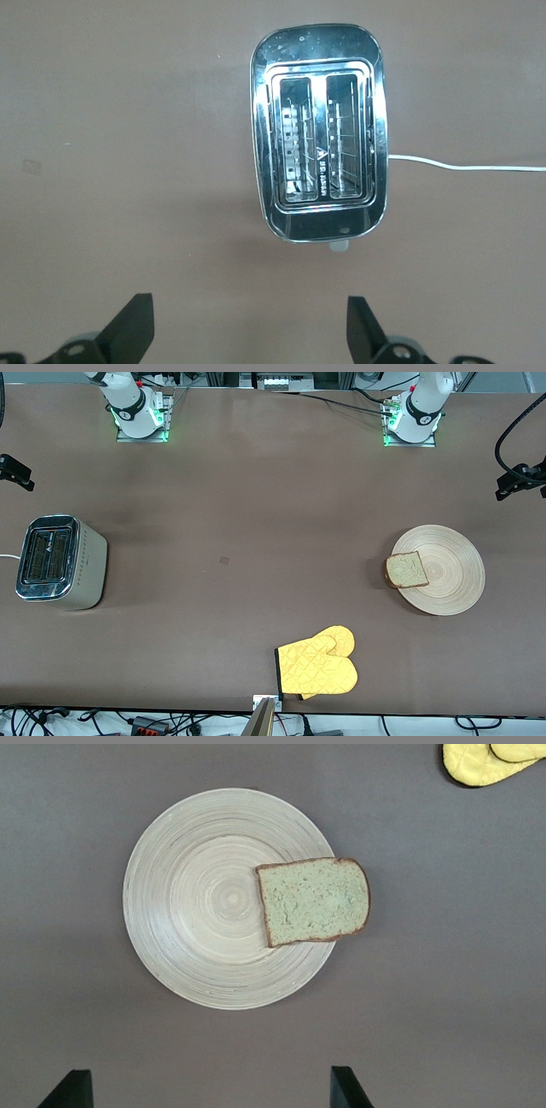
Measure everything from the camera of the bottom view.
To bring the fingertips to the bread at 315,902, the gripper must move 4.3 in to the right, 2.3 in up and 14.7 in forward.
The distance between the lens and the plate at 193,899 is 22.6 in.
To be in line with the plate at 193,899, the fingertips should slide 2.2 in to the left.
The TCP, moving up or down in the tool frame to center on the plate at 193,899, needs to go 2.4 in up.
